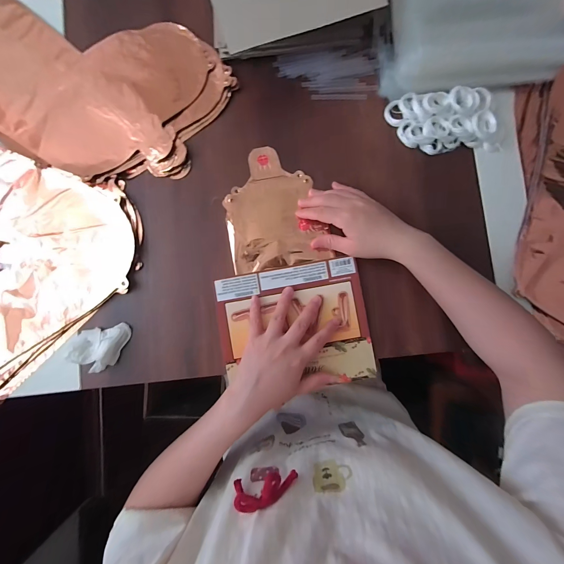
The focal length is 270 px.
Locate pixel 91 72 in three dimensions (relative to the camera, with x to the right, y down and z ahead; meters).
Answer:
(-0.272, -0.299, 0.379)

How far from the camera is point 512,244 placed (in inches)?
13.85

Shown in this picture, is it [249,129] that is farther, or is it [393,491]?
[249,129]

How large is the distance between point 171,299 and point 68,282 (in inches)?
5.40

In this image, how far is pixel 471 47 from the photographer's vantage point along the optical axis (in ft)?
1.126

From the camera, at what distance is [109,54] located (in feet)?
1.256

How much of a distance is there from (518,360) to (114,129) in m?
0.572

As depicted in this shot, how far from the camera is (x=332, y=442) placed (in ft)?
1.012

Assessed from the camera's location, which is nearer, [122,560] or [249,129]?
[122,560]

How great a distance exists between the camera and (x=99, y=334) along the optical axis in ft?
1.141

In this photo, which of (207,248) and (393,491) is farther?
(207,248)

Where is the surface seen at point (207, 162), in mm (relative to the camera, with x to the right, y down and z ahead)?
(-103, -166, 367)

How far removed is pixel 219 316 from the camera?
35.1 centimetres

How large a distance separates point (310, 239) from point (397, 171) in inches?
5.93

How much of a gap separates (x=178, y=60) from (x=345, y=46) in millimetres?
234

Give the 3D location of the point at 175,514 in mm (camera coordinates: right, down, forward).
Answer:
(-114, 248, 284)

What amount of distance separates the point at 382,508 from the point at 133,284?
368 millimetres

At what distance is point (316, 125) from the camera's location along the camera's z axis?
373mm

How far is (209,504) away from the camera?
0.301m

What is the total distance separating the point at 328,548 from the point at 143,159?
1.540 ft

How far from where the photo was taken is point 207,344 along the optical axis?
1.153ft
